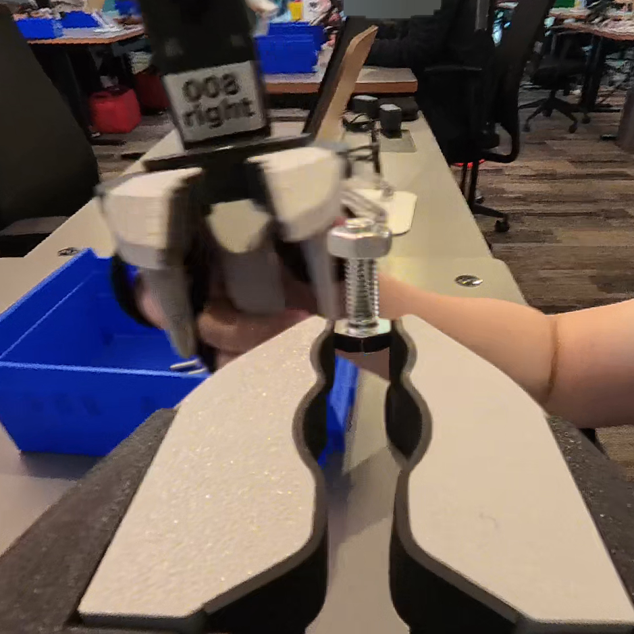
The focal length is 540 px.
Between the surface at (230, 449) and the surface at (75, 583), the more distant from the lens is the surface at (230, 449).
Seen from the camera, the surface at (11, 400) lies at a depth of 43.9 cm.
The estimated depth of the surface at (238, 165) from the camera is 23.0 cm.
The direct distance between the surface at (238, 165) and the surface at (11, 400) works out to 31.7 cm.
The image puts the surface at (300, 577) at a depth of 6.8 cm.
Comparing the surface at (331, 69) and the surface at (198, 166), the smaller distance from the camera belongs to the surface at (198, 166).
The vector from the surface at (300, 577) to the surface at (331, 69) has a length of 78.4 cm.
